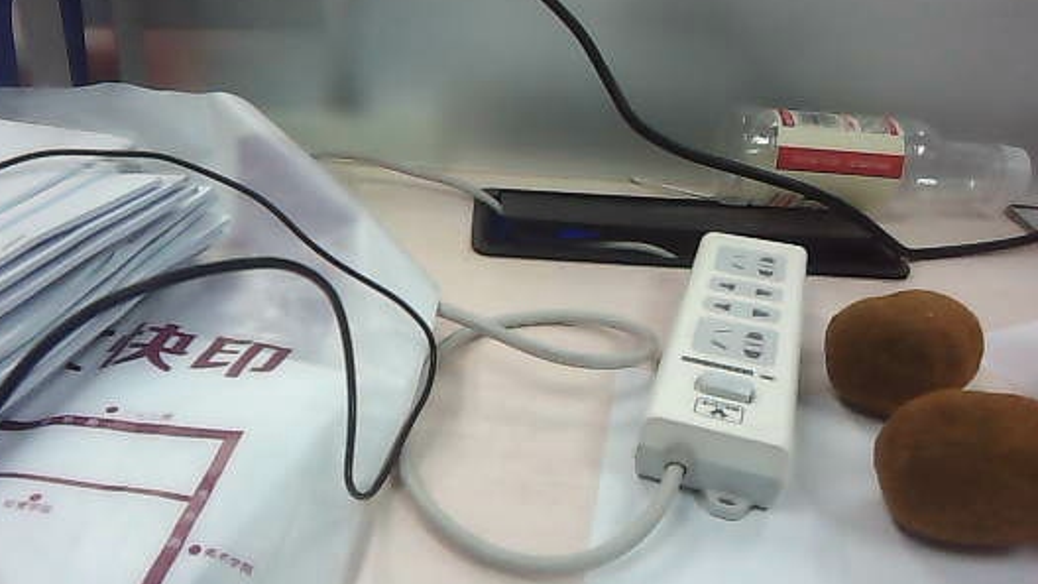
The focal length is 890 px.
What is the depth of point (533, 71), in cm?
62.8
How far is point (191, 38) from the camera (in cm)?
62.9
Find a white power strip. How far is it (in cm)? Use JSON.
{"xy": [724, 394], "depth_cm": 35.6}
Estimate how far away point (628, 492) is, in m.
0.36
